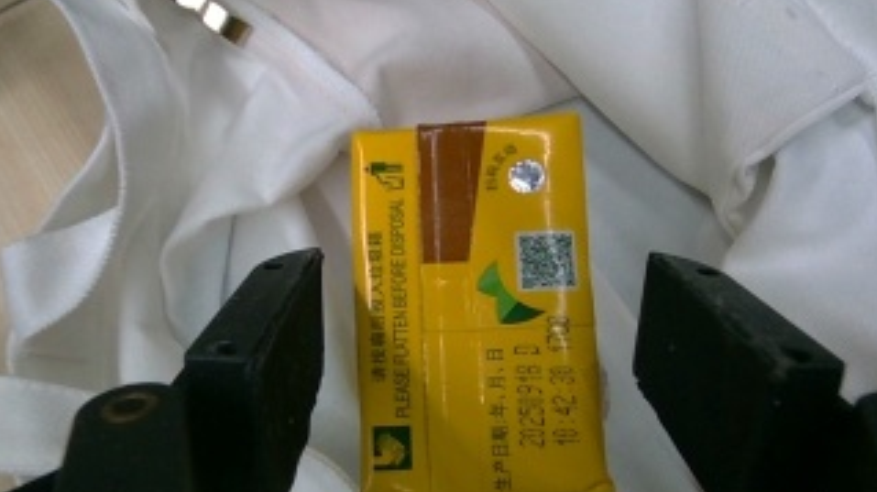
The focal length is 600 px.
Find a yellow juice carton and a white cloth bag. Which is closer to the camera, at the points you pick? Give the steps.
Yellow juice carton: pixel (474, 295), depth ≈ 9.7 cm
White cloth bag: pixel (801, 105), depth ≈ 15.6 cm
Depths: 9.7 < 15.6
Closer: yellow juice carton
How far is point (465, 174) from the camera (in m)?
0.101
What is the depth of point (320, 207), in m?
0.212
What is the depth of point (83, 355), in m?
0.167
